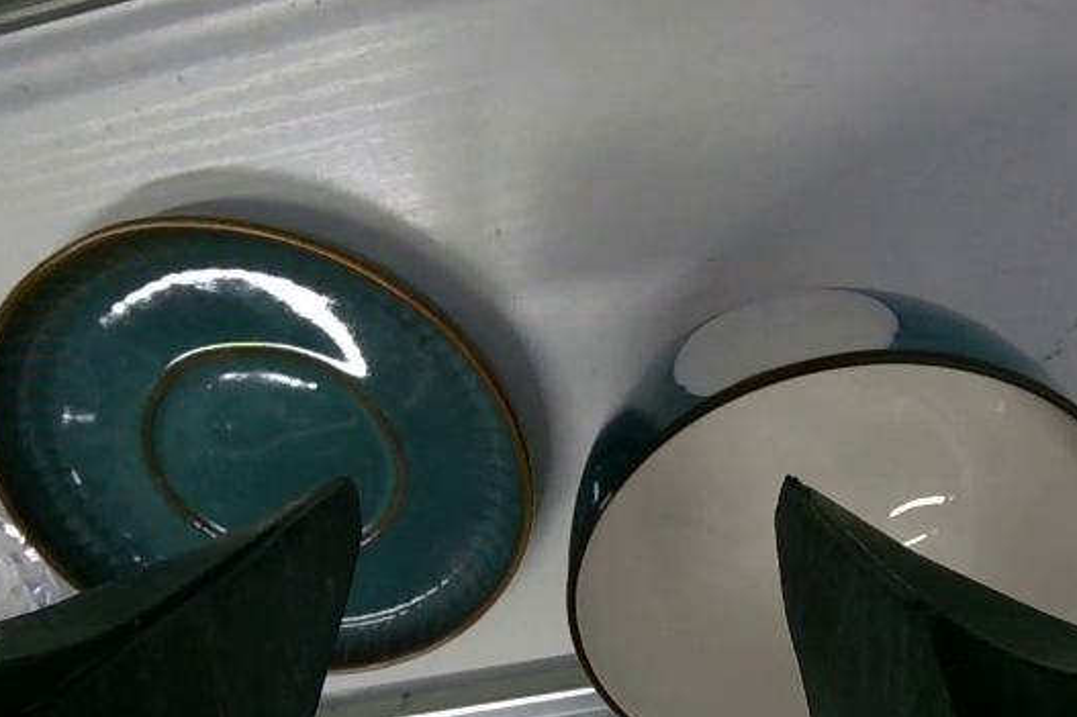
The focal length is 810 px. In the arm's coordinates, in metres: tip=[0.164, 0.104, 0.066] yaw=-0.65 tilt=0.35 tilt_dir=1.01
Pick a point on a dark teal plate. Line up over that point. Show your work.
Dark teal plate: pixel (182, 372)
Going straight down, the gripper lands at: (580, 356)
Gap right in the picture ~ -0.100 m
Gap up in the picture ~ -0.002 m
Picture right, in the arm's axes = (cos(yaw), sin(yaw)) = (cos(-0.65), sin(-0.65)) = (0.796, -0.605)
Picture up, in the arm's axes = (-sin(yaw), cos(yaw)) = (0.605, 0.796)
Move = gap right * picture right + gap up * picture up = -0.100 * (0.796, -0.605) + (-0.002) * (0.605, 0.796) = (-0.081, 0.059) m
New position = tip + move = (0.164, 0.104) + (-0.081, 0.059) = (0.083, 0.163) m
Length of the move = sqrt((-0.081)**2 + 0.059**2) = 0.100 m
Lined up already (within 0.02 m)? 0.100 >= 0.02, so no
